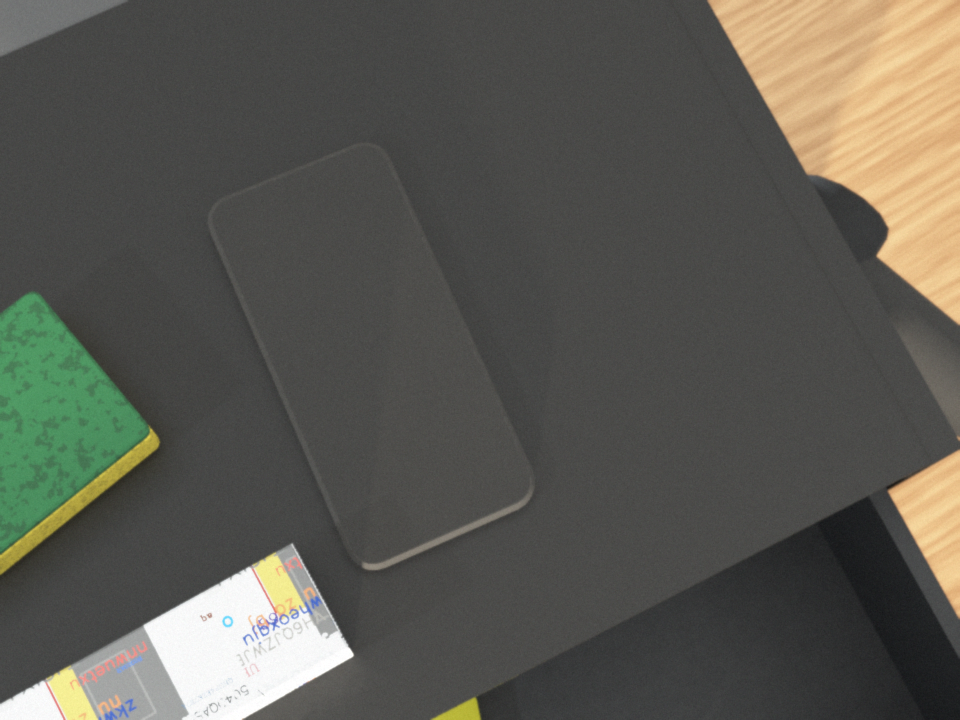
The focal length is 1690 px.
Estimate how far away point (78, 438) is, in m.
0.612
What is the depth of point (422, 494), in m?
0.633
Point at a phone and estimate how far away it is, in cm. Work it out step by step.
Location: (370, 356)
Edges: (293, 169), (451, 538)
Size in the image = √((451 − 293)² + (538 − 169)²) = 401 px
True size ≈ 15.7 cm
Distance = focal length × true size / size in the image = 1690 × 15.7 / 401 = 66.2 cm
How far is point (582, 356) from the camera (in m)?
0.656
